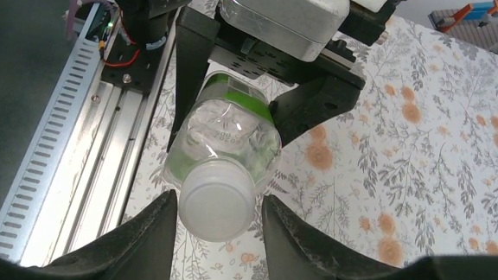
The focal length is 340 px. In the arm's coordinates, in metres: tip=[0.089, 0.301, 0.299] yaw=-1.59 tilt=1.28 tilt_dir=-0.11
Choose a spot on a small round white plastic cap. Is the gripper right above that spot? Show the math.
Small round white plastic cap: pixel (217, 204)
Where the gripper would land: (219, 201)
Offset right in the picture ≈ -0.003 m
Offset up in the picture ≈ -0.004 m
Picture right, in the arm's axes = (cos(yaw), sin(yaw)) = (cos(-1.59), sin(-1.59)) = (-0.019, -1.000)
Picture up, in the arm's axes = (-sin(yaw), cos(yaw)) = (1.000, -0.019)
Move = offset right × picture right + offset up × picture up = -0.003 × (-0.019, -1.000) + (-0.004) × (1.000, -0.019) = (-0.004, 0.003) m
New position = tip + move = (0.089, 0.301) + (-0.004, 0.003) = (0.085, 0.304) m
Length of the move = √((-0.004)² + 0.003²) = 0.005 m
Lined up (within 0.02 m)? 0.005 < 0.02, so yes
